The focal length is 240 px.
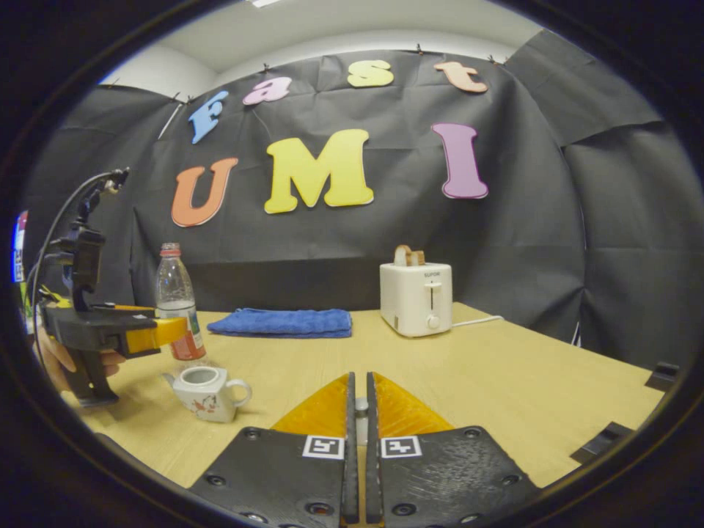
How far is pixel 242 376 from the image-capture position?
31.4 centimetres

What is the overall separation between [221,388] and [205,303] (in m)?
0.676

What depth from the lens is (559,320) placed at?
0.560 m

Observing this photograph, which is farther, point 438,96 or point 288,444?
point 438,96

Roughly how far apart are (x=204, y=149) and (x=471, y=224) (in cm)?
113.1

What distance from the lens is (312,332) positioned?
507mm

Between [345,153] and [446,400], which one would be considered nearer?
[446,400]

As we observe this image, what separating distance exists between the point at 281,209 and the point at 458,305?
2.186 ft

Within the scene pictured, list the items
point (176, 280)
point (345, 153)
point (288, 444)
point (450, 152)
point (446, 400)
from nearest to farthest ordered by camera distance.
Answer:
point (288, 444)
point (446, 400)
point (176, 280)
point (450, 152)
point (345, 153)

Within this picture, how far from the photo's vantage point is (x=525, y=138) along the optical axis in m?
0.559

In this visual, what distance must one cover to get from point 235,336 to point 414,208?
0.626m

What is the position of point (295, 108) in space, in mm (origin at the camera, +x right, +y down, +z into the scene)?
(-238, -712, 741)

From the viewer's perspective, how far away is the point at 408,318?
1.541 feet

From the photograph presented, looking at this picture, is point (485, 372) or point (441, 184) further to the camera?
point (441, 184)

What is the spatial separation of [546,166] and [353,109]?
2.424ft

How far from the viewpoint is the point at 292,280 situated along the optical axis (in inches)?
28.24

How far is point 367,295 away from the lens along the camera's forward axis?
0.714m

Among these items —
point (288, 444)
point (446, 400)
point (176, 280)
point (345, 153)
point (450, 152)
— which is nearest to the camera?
point (288, 444)

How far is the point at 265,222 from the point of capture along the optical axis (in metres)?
0.732

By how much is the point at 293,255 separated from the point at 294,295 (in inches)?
5.63

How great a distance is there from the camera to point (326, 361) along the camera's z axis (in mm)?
386

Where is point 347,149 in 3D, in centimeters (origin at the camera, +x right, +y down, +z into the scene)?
(-2.0, -43.0, 70.0)

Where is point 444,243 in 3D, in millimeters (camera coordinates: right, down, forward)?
(276, -73, 672)
